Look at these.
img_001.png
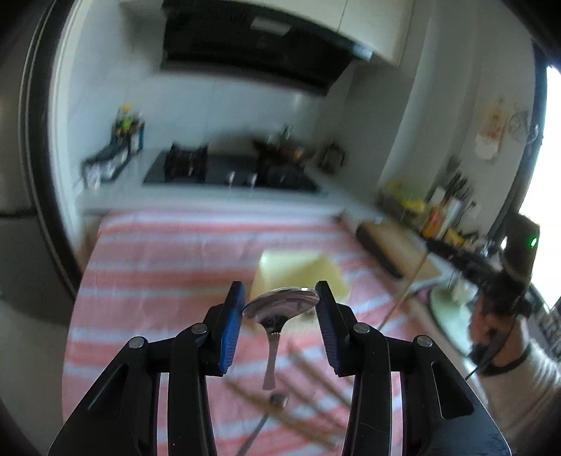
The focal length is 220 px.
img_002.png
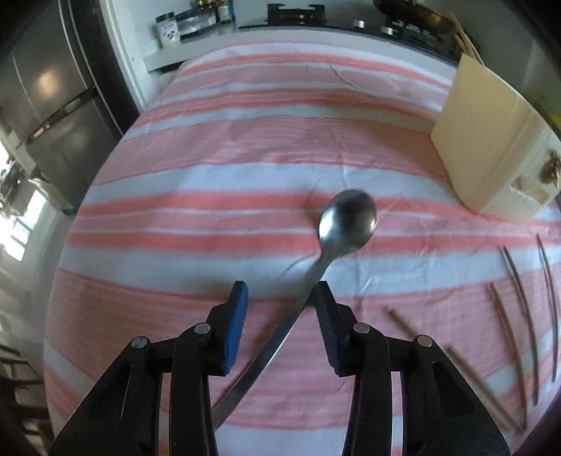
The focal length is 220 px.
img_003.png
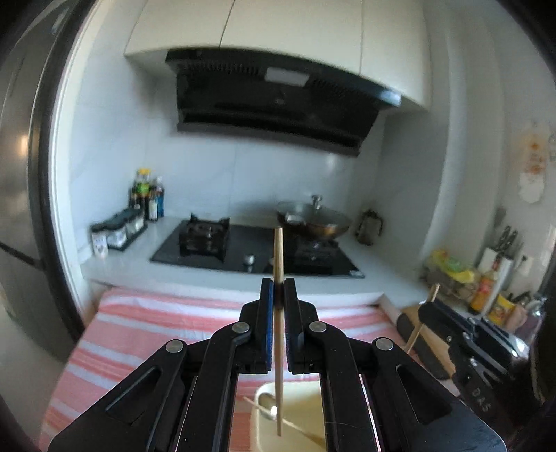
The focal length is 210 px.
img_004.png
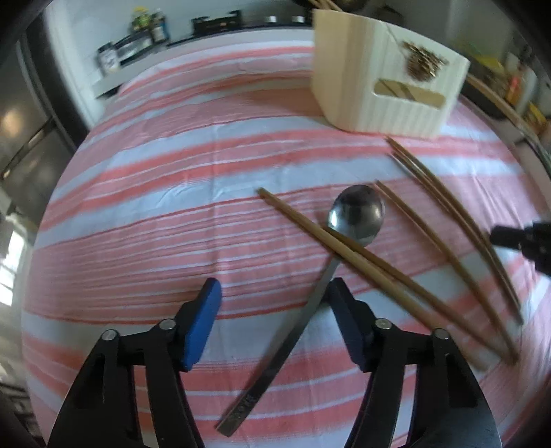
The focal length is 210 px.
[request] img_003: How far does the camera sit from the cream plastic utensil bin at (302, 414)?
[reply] 26.2 cm.
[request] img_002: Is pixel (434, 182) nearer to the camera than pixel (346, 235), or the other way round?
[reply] Pixel (346, 235).
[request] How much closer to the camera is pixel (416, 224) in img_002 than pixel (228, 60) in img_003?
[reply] 39.2 cm.
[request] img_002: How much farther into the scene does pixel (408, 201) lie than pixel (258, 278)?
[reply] 2.3 cm.
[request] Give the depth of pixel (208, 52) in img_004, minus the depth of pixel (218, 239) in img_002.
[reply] 22.2 cm.
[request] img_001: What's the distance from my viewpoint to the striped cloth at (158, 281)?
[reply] 42.8 cm.
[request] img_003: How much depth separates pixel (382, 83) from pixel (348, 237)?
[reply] 55.2 cm.
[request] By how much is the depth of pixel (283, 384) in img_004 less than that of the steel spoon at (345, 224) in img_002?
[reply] 3.9 cm.
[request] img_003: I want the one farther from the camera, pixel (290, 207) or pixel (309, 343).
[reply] Pixel (290, 207).
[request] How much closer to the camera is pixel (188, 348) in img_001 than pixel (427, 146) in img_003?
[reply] 64.4 cm.
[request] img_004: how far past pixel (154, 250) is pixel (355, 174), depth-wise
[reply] 2.7 cm.
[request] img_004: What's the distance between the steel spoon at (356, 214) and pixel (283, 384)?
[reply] 10.9 cm.
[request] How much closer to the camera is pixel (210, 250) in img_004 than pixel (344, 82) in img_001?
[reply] 92.6 cm.
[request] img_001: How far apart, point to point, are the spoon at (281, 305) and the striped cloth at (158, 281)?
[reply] 42.7 cm.
